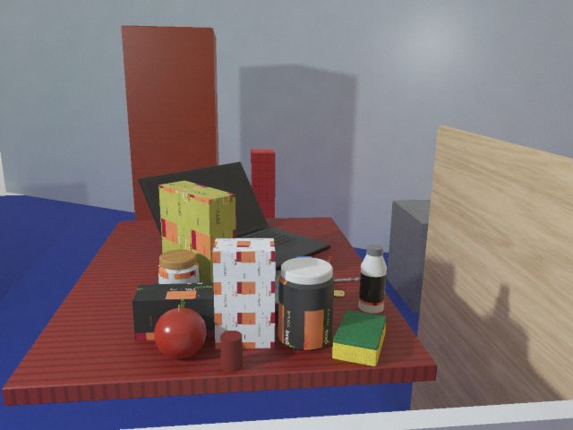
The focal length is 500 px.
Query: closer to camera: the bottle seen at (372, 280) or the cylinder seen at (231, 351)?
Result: cylinder
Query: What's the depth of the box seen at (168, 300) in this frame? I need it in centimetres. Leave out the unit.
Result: 79.5
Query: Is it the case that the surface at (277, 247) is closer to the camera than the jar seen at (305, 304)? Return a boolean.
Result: false
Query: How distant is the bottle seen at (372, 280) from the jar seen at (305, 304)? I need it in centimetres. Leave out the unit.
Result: 18.8
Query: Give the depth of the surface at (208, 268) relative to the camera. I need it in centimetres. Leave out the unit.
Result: 91.1
